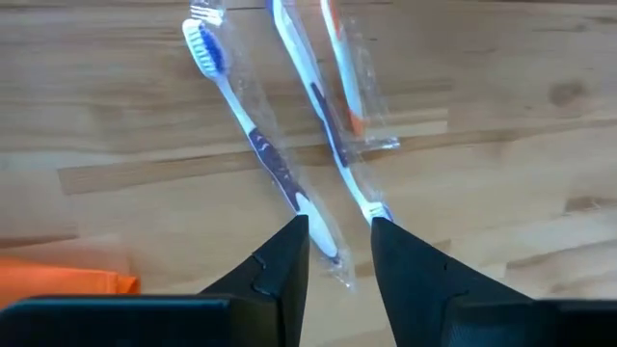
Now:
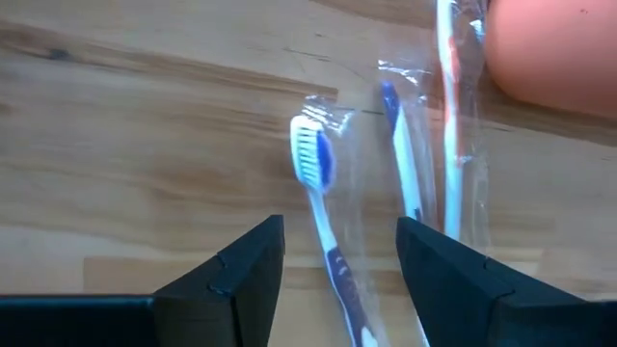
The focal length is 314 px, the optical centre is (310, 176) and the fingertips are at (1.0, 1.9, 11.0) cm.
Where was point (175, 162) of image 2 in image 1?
[102, 80]
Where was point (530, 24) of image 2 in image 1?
out of view
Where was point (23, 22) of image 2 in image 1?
out of view
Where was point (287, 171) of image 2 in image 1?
[197, 72]
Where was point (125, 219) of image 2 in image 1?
[77, 133]
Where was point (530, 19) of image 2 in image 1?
out of view
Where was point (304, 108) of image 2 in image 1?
[192, 13]
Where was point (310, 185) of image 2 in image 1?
[213, 76]
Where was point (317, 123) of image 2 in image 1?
[199, 21]
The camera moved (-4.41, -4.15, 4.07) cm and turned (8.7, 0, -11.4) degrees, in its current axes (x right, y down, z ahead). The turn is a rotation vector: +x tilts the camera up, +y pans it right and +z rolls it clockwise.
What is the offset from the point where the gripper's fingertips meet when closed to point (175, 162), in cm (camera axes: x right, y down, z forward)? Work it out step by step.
Same point in image 1: (102, 80)
Lens distortion: small
Without the rotation = (102, 80) rotated by (-8.7, 0, 11.4) degrees = (128, 93)
Parallax in y = 93 − 162 = -69 px
Pixels from centre = 93 − 176 = -83 px
Depth = (focal length × move down − pixels from centre × move ahead) / parallax = (314 × (-4.15) − (-83) × 4.07) / (-69) = (-1303.1 − (-337.81)) / (-69) = -965.29 / (-69) = 14.0 cm
Right of the camera = (x − centre x) × depth / focal length = (175 − 310) × 14.0 / 314 = -6.0 cm
Down from the camera = (y − centre y) × depth / focal length = (162 − 176) × 14.0 / 314 = -0.6 cm
Offset = (right, down, depth) − fingertips = (-6.0, -0.6, 14.0) − (1.0, 1.9, 11.0) = (-7.0, -2.5, 3.0) cm
Would the fingertips close on that exact spot? no
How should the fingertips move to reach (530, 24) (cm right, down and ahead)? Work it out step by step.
Same point in image 1: out of view, so can't triangulate
Depth ≈ 12.8 cm
Right of the camera ≈ 9.1 cm
Down from the camera ≈ -6.3 cm
Offset = (right, down, depth) − fingertips = (9.1, -6.3, 12.8) − (1.0, 1.9, 11.0) = (8.1, -8.2, 1.8) cm
Would the fingertips close on that exact spot? no
